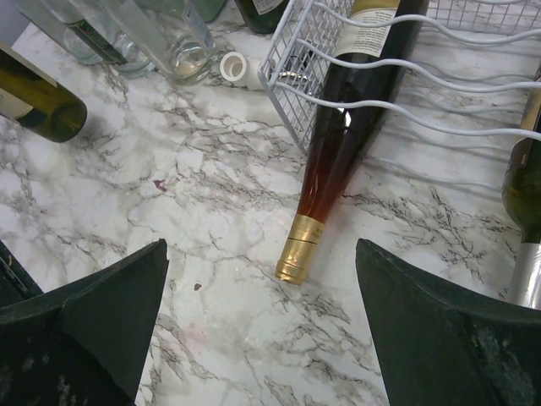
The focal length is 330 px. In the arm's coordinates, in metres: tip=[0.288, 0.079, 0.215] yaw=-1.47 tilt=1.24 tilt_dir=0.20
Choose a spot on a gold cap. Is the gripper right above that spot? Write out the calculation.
Gold cap: pixel (305, 233)
Going straight down, the gripper lands at: (327, 291)
Error right in the picture ≈ -0.009 m
Error up in the picture ≈ 0.049 m
Picture right, in the arm's axes = (cos(yaw), sin(yaw)) = (cos(-1.47), sin(-1.47)) = (0.101, -0.995)
Picture up, in the arm's axes = (-sin(yaw), cos(yaw)) = (0.995, 0.101)
Move = error right × picture right + error up × picture up = -0.009 × (0.101, -0.995) + 0.049 × (0.995, 0.101) = (0.048, 0.014) m
Goal = tip + move = (0.288, 0.079) + (0.048, 0.014) = (0.336, 0.093) m
Distance to move = √(0.048² + 0.014²) = 0.050 m
Lined up (within 0.02 m)? 0.050 ≥ 0.02, so no
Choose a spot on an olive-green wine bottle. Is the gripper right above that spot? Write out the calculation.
Olive-green wine bottle: pixel (262, 14)
Going straight down, the gripper lands at: (327, 291)
Error right in the picture ≈ -0.051 m
Error up in the picture ≈ 0.341 m
Picture right, in the arm's axes = (cos(yaw), sin(yaw)) = (cos(-1.47), sin(-1.47)) = (0.101, -0.995)
Picture up, in the arm's axes = (-sin(yaw), cos(yaw)) = (0.995, 0.101)
Move = error right × picture right + error up × picture up = -0.051 × (0.101, -0.995) + 0.341 × (0.995, 0.101) = (0.334, 0.085) m
Goal = tip + move = (0.288, 0.079) + (0.334, 0.085) = (0.622, 0.164) m
Distance to move = √(0.334² + 0.085²) = 0.345 m
Lined up (within 0.02 m)? 0.345 ≥ 0.02, so no
